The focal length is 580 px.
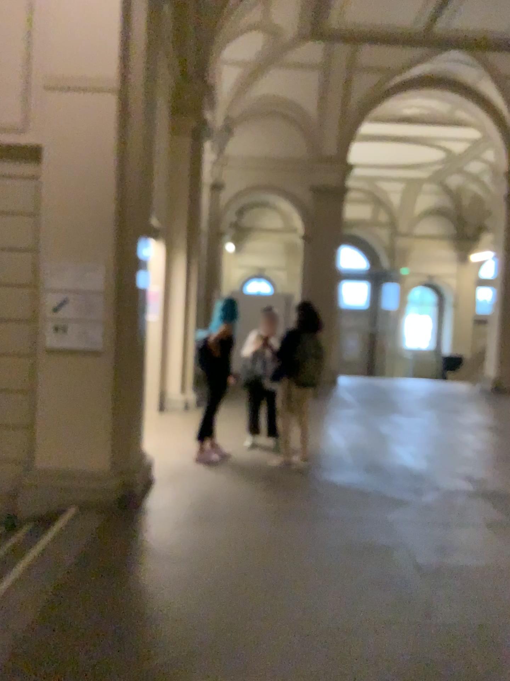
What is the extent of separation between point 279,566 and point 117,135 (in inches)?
127

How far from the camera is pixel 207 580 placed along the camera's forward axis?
3.28 metres

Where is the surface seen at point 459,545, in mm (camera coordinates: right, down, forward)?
(1373, 1394, 3928)

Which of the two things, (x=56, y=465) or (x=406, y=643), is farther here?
(x=56, y=465)

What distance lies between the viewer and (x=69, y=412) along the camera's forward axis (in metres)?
4.42

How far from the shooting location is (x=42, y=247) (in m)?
4.35

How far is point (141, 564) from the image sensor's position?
135 inches

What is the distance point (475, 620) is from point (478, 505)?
1800mm

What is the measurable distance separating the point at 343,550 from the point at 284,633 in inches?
42.0

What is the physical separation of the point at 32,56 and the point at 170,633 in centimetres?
400

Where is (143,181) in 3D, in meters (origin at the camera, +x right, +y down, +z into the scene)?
(-0.91, -1.27, 4.69)

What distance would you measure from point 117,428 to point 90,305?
99 cm

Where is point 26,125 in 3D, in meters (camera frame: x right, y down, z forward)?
(-1.73, -1.60, 4.38)

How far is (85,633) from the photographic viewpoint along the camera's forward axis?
2695 millimetres

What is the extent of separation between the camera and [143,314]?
4.74 metres

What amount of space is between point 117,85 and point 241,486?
333 centimetres

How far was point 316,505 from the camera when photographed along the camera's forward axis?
4570mm

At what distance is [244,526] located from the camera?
4.09 m

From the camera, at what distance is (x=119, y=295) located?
14.7 feet

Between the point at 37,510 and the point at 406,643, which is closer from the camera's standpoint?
the point at 406,643
